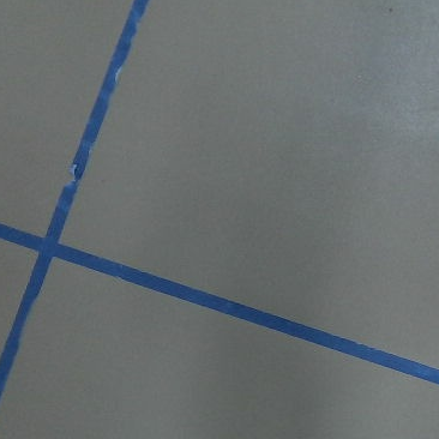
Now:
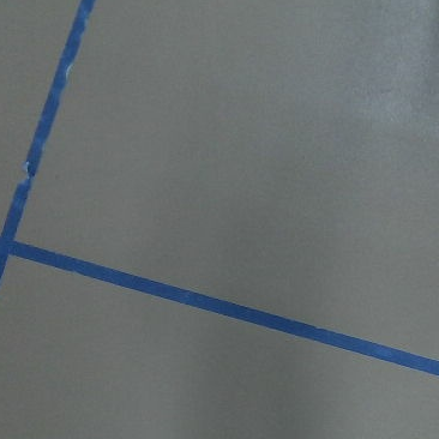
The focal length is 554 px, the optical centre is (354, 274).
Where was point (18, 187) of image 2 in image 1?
[64, 190]
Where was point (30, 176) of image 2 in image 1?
[76, 179]
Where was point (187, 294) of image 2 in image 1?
[229, 304]
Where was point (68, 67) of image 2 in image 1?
[118, 70]
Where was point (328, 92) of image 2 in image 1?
[377, 107]
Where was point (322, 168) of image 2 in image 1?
[368, 183]
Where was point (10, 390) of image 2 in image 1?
[49, 392]
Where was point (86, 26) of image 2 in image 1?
[138, 30]
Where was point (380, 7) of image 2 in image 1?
[434, 23]
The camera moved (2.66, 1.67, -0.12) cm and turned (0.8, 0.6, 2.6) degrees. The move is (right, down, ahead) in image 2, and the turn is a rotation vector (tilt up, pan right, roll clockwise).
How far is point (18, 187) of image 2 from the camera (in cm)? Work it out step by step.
Same point in image 1: (64, 190)
Lens distortion: small
Corrected for the turn = (64, 190) rotated by (-0.8, -0.6, -2.6) degrees = (54, 211)
Disparity in x = 54 - 18 = 36 px
Pixels from centre = 54 - 354 = -300 px
Depth = (focal length × move right - pixels from centre × move ahead) / disparity = (554 × 2.66 - (-300) × (-0.12)) / 36 = (1473.64 - 36) / 36 = 1437.64 / 36 = 39.9 cm
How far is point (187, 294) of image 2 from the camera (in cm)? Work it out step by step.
Same point in image 1: (229, 304)
Lens distortion: small
Corrected for the turn = (229, 304) rotated by (-0.8, -0.6, -2.6) degrees = (224, 318)
Disparity in x = 224 - 187 = 37 px
Pixels from centre = 224 - 354 = -130 px
Depth = (focal length × move right - pixels from centre × move ahead) / disparity = (554 × 2.66 - (-130) × (-0.12)) / 37 = (1473.64 - 15.6) / 37 = 1458.04 / 37 = 39.4 cm
